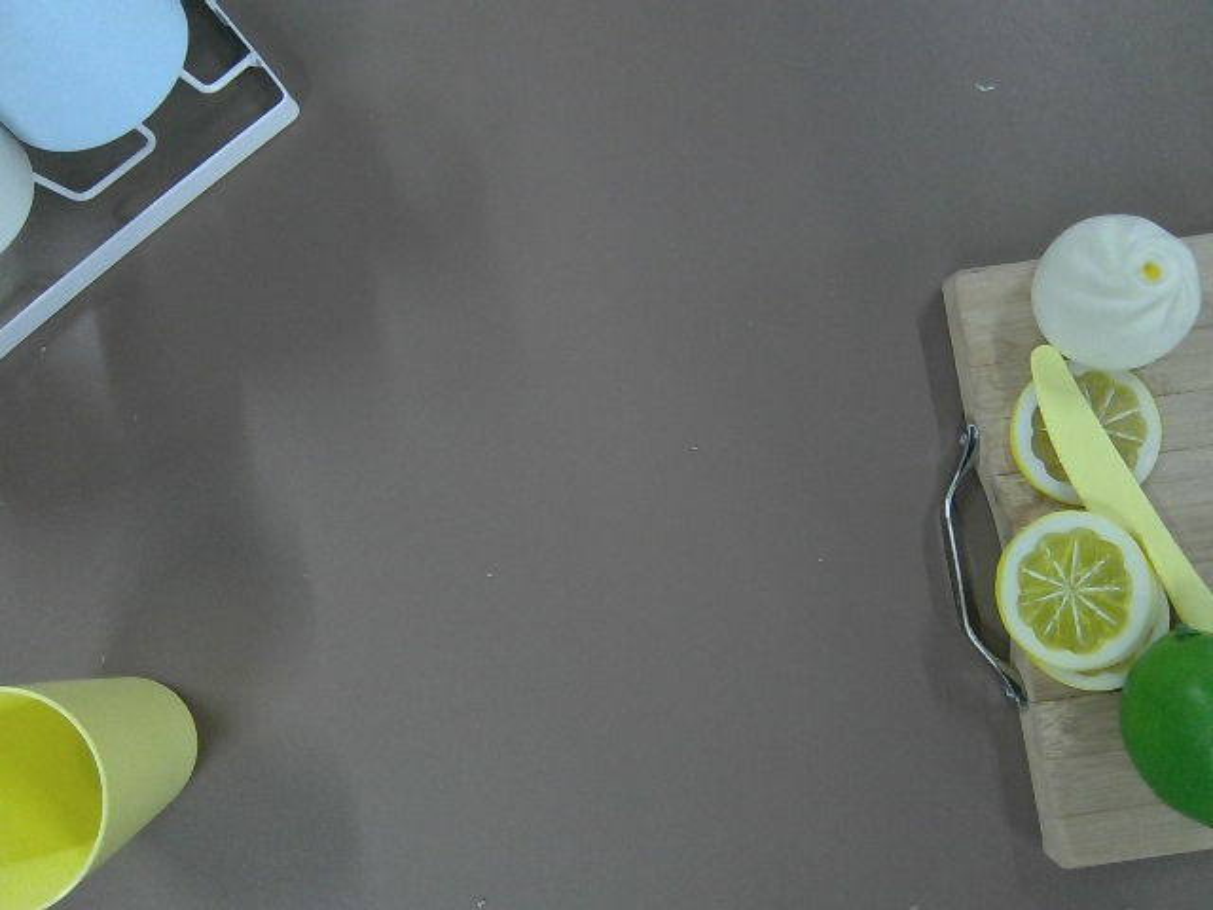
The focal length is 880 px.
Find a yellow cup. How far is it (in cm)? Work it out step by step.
Location: (78, 778)
Endpoints: (100, 679), (100, 865)
Size in pixels = 865 - 679 = 186 px
Physical size ≈ 6.8 cm
Depth = focal length · physical size / size in pixels = 880 · 6.8 / 186 = 32.2 cm
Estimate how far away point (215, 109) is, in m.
0.384
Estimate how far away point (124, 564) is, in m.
0.373
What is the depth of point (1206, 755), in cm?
28.8
